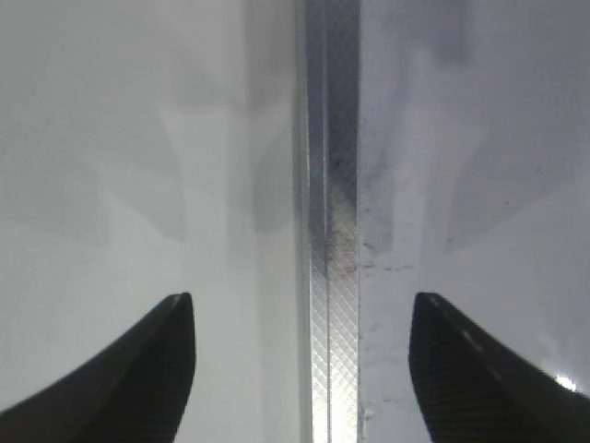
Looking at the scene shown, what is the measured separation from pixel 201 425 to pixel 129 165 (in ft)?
0.311

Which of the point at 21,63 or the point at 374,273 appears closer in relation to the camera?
the point at 21,63

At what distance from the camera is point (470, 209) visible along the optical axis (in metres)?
0.154

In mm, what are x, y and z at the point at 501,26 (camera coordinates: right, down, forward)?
(64, -56, 142)

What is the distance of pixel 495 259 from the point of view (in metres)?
0.159

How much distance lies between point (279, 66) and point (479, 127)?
67 mm

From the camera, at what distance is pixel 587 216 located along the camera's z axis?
16.0 centimetres

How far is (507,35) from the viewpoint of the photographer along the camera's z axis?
0.467ft

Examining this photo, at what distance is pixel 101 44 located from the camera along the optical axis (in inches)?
5.15

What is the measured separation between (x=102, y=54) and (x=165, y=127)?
0.026 meters

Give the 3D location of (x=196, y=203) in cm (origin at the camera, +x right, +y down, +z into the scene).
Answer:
(-3.1, -0.1, 14.4)

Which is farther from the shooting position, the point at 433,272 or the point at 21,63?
the point at 433,272

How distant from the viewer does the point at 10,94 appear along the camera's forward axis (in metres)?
0.131

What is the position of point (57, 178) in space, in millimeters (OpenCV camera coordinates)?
(-71, -8, 137)

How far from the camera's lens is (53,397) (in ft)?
0.239

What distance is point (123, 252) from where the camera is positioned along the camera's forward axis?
0.474 feet

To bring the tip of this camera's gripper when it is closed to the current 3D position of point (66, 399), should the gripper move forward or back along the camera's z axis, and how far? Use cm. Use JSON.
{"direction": "back", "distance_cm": 4.8}

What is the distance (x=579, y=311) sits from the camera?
0.552 ft

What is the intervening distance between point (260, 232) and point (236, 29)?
62mm

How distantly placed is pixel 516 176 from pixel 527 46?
1.63 inches

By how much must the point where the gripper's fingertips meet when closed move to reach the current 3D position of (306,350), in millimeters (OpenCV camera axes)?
(2, 19, 40)

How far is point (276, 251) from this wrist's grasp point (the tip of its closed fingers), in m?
0.035

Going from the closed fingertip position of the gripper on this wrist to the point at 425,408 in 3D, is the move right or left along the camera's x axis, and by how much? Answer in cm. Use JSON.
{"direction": "right", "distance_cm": 2.9}

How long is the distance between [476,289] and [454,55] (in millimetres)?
80

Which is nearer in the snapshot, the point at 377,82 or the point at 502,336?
the point at 377,82
